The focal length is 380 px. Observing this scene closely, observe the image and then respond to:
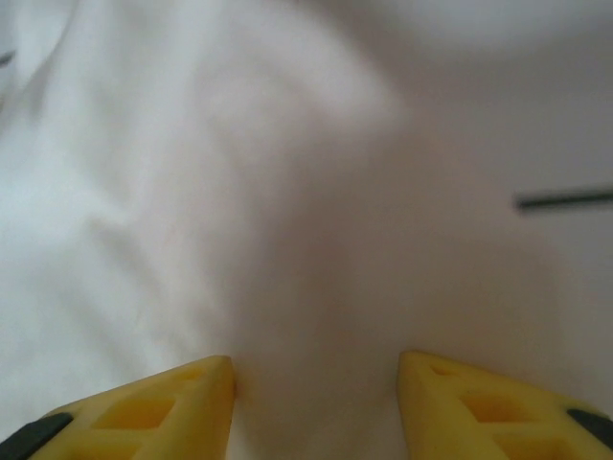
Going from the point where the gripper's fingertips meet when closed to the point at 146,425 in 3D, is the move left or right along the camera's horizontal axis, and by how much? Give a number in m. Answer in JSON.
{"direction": "left", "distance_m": 0.033}

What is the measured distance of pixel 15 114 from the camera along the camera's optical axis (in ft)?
0.615

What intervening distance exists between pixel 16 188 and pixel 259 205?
13.4cm

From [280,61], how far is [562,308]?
0.117 m

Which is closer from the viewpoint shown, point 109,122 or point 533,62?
point 533,62

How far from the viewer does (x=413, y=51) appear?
0.117 metres

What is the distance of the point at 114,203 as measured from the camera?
0.158 meters

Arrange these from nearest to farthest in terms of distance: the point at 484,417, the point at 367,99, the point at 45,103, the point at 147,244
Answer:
1. the point at 484,417
2. the point at 367,99
3. the point at 147,244
4. the point at 45,103

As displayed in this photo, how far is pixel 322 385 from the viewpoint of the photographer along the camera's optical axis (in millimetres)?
116

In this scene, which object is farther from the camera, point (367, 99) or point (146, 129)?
point (146, 129)

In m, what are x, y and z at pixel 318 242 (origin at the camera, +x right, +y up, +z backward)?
(0.004, -0.003, -0.123)

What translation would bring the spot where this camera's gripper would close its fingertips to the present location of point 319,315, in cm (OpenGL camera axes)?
(0.2, 0.8, -2.7)

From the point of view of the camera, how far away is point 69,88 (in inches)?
6.86

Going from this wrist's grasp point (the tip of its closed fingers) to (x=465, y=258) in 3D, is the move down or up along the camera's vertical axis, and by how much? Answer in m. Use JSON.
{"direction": "up", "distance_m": 0.028}

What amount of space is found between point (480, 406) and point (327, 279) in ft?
0.195

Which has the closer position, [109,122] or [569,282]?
[569,282]

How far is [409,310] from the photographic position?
0.364ft

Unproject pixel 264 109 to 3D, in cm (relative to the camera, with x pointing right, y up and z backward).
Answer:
(-1.5, 4.4, -13.5)

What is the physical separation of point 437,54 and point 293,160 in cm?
5.5

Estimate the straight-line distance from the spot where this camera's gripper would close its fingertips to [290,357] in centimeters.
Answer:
3.0

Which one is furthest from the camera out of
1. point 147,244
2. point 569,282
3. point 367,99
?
point 147,244

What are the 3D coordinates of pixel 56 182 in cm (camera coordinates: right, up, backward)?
(-11.5, 2.4, -17.2)

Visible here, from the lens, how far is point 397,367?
110 mm

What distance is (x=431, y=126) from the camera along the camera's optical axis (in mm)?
114

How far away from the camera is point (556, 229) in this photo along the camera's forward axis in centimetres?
9.9

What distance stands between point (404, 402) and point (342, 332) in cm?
3.3

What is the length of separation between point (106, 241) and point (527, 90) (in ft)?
0.526
